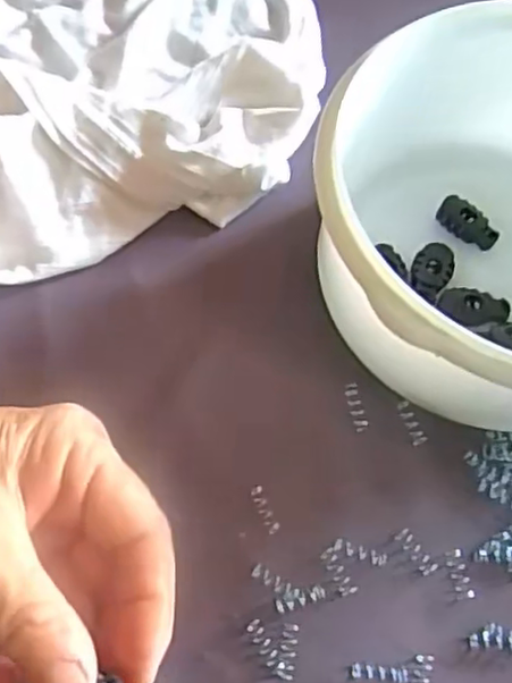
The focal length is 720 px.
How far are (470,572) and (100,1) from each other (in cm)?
29.4

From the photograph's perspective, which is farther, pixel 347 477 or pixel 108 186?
pixel 108 186

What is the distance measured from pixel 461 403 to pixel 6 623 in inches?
6.98

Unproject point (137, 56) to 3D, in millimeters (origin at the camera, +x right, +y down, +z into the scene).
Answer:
(-53, -127, 323)

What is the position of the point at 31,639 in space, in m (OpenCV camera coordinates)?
(-0.060, 0.079, 0.184)

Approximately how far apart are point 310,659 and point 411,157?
22.0 cm

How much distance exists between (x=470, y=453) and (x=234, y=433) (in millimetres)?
92

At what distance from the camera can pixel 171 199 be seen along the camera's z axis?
316 millimetres

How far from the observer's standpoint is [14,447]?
0.207 metres

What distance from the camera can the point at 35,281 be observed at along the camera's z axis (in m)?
0.302

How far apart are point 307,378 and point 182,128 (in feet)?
0.390

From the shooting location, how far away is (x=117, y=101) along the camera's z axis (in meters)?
0.309

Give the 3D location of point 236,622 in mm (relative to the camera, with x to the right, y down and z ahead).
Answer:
(-7, 100, 252)

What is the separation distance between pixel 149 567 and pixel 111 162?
0.581ft

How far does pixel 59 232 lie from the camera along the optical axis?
30.5 cm

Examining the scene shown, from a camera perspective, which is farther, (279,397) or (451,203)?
(451,203)

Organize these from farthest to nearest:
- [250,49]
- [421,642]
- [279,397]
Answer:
1. [250,49]
2. [279,397]
3. [421,642]

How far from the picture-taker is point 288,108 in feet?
1.044

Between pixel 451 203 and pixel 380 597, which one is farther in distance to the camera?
pixel 451 203

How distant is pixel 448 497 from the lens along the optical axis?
27.8 centimetres

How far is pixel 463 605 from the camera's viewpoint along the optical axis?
0.261 metres

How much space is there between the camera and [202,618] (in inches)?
9.83

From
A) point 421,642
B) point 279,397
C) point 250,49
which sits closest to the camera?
point 421,642
